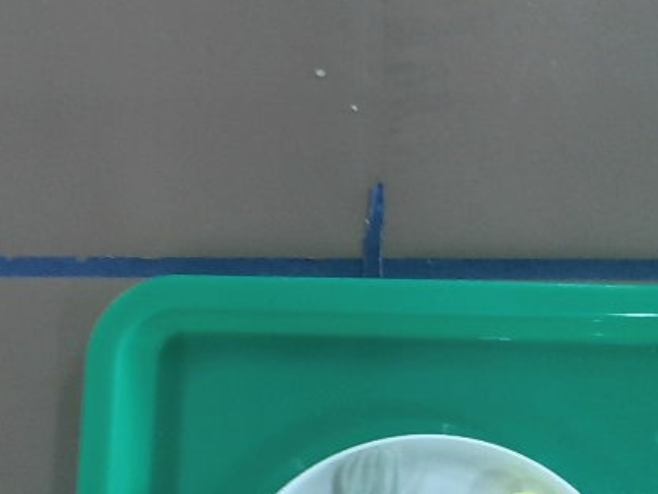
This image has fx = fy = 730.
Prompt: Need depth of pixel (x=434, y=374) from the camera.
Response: around 33.3cm

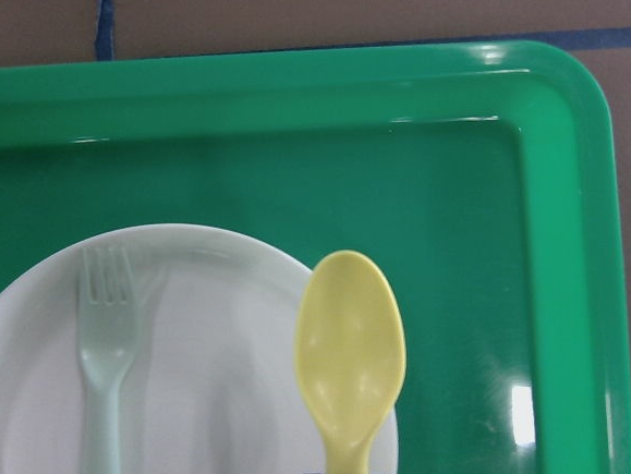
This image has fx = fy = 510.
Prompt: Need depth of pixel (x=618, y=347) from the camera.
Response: around 20.8cm

